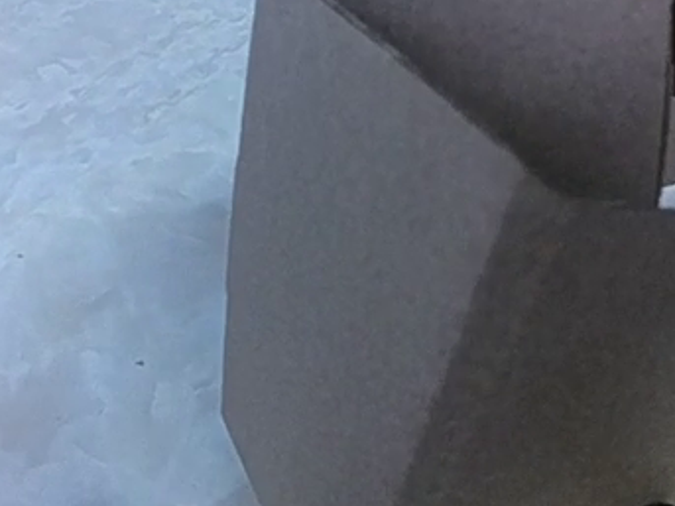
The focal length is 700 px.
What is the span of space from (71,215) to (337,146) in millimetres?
173

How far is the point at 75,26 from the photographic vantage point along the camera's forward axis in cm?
33.9

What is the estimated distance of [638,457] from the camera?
0.09 metres

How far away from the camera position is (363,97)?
80 millimetres

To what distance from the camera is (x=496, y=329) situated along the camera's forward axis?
0.215 feet

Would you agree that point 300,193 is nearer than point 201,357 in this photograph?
Yes

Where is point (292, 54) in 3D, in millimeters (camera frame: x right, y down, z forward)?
(-7, -29, 98)

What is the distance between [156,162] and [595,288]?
0.22 meters

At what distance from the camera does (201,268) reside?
22.4 centimetres

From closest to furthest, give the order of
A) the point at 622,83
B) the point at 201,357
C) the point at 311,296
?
the point at 622,83 → the point at 311,296 → the point at 201,357

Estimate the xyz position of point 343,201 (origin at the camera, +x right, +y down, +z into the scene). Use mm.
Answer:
(1, -6, 88)

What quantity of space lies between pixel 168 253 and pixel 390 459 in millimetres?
159

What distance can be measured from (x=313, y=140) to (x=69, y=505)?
0.12m

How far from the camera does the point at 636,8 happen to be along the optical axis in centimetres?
5.8

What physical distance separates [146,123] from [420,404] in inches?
9.20

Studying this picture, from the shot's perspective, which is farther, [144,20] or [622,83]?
[144,20]

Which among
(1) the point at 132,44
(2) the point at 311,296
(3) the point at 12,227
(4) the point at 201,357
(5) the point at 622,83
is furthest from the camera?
(1) the point at 132,44

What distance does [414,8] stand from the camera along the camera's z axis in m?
0.08

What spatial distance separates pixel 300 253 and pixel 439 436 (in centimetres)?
3.8

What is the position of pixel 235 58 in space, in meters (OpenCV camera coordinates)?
(-0.051, -0.095, 0.330)

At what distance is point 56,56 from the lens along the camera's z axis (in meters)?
0.31

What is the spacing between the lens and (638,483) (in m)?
0.09
